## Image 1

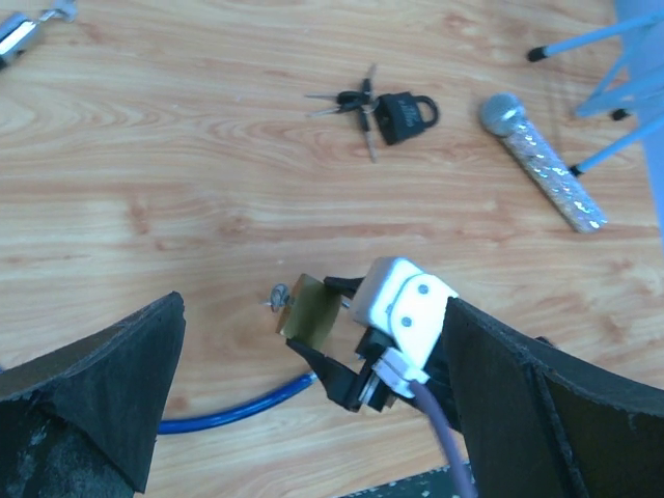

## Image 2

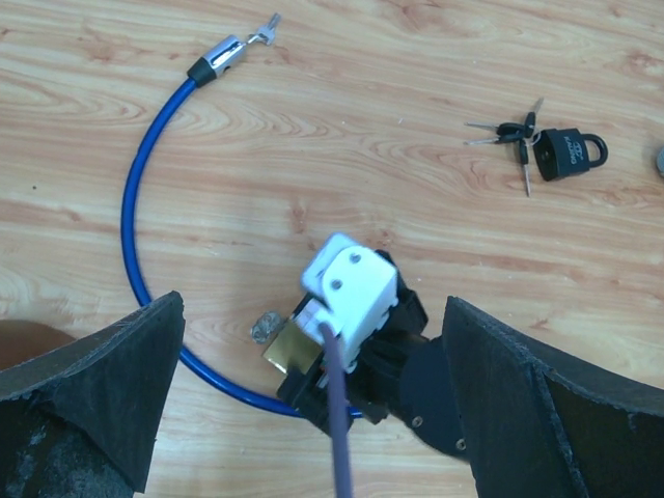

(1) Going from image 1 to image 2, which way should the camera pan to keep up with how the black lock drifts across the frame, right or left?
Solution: right
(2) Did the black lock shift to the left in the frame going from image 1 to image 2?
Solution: no
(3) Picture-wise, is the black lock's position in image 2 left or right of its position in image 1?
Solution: right
